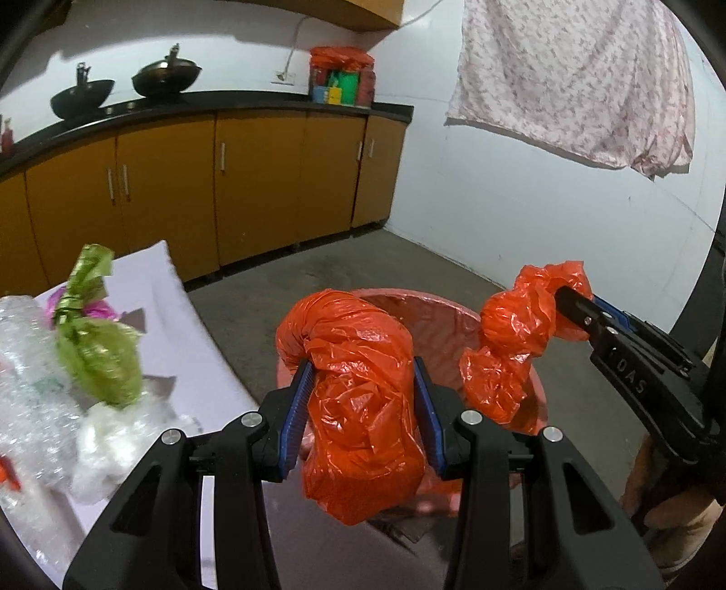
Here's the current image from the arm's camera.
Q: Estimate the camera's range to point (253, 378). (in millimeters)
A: 764
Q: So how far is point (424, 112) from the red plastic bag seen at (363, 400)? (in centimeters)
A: 172
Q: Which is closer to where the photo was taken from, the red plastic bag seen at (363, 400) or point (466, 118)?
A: red plastic bag seen at (363, 400)
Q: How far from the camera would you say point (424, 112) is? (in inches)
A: 54
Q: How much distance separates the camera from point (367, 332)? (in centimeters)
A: 12
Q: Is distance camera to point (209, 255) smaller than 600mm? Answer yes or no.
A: No.
